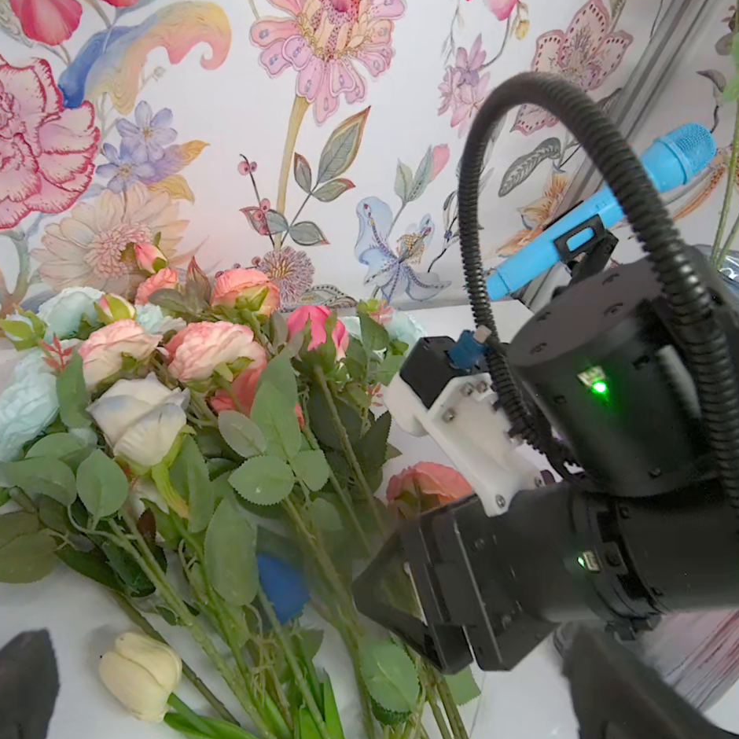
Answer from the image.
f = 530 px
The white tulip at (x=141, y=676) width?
1.7 inches
